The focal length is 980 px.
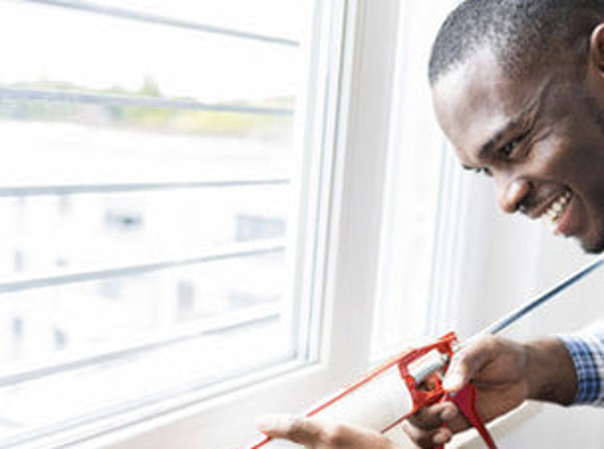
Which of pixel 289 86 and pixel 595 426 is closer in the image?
pixel 289 86

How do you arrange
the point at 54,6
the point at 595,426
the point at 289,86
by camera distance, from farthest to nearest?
the point at 595,426 > the point at 289,86 > the point at 54,6

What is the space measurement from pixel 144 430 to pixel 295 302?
0.27 m

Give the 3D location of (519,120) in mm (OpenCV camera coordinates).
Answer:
(213, -101, 947)

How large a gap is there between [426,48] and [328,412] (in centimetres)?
57

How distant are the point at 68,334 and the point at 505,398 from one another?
510mm

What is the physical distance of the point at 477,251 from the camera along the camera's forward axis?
1.45 metres

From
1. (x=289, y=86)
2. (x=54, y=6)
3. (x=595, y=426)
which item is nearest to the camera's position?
(x=54, y=6)

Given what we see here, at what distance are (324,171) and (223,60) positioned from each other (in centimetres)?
18

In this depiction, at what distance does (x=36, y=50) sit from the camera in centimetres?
82

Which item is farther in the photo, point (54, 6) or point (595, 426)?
point (595, 426)

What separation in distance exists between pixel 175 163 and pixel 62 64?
19 cm

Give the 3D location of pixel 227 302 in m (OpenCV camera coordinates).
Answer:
(-0.08, 0.09, 1.10)

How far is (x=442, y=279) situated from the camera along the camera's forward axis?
141 centimetres

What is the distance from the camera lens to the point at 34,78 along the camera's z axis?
0.83 m

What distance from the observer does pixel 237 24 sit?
979 millimetres

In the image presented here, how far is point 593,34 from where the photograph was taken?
0.95m

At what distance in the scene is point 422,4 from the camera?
1.29 meters

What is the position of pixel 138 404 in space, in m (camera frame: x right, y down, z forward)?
(-0.15, 0.17, 0.93)

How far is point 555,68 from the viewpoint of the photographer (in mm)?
944

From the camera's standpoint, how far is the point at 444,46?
0.99 meters

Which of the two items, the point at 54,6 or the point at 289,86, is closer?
the point at 54,6

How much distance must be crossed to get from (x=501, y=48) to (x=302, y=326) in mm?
386
